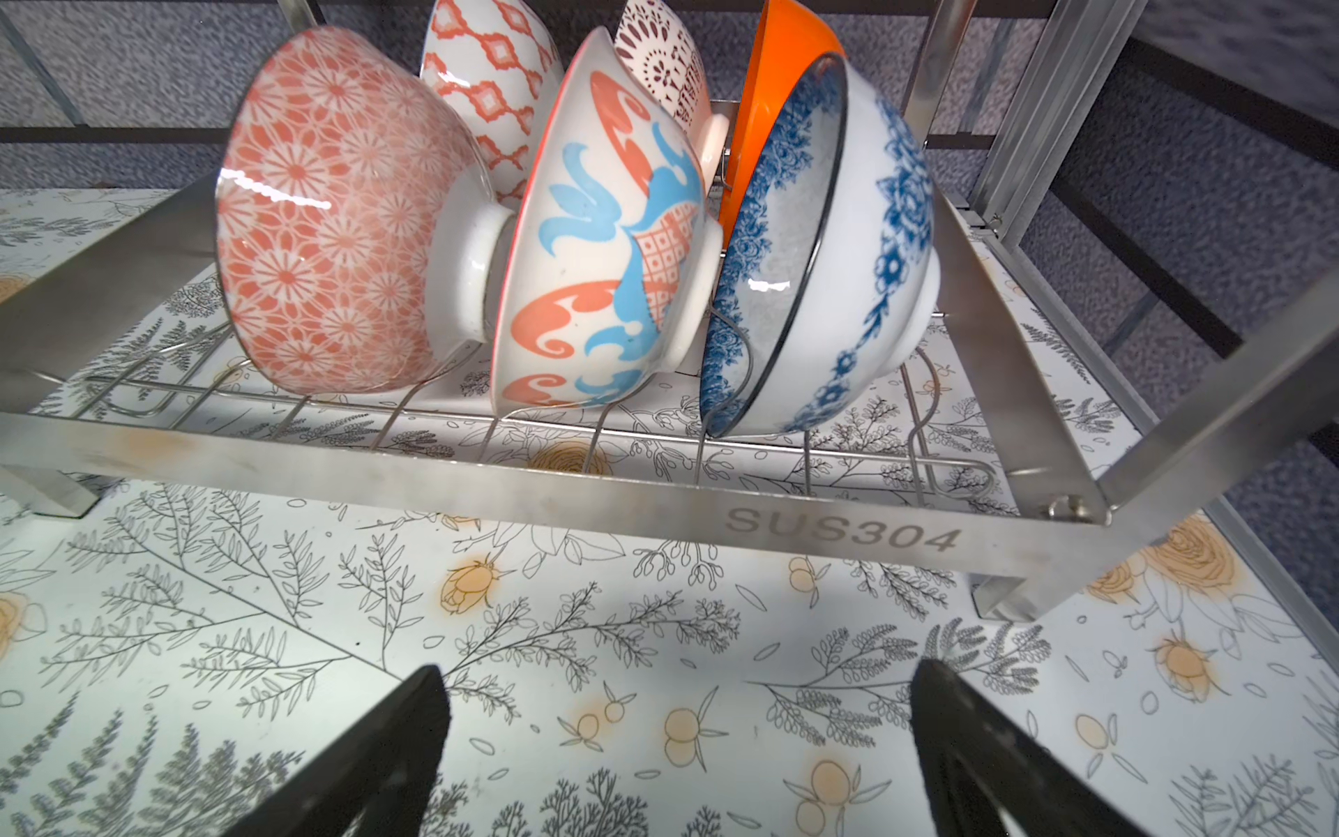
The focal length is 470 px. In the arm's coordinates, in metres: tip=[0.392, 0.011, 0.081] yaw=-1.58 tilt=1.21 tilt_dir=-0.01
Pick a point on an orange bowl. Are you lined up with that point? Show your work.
Orange bowl: pixel (792, 39)
Going straight down, the gripper lands at: (677, 759)
Offset right in the image ≈ 0.046 m
Offset up in the image ≈ 0.220 m
Image right, in the arm's axes = (cos(yaw), sin(yaw)) = (cos(-1.58), sin(-1.58)) = (-0.009, -1.000)
Image up, in the arm's axes = (-sin(yaw), cos(yaw)) = (1.000, -0.009)
Move = offset right × image right + offset up × image up = 0.046 × (-0.009, -1.000) + 0.220 × (1.000, -0.009) = (0.220, -0.048) m
New position = tip + move = (0.392, 0.011) + (0.220, -0.048) = (0.612, -0.037) m
Length of the move = √(0.220² + (-0.048)²) = 0.225 m
Lined up (within 0.02 m)? 0.225 ≥ 0.02, so no
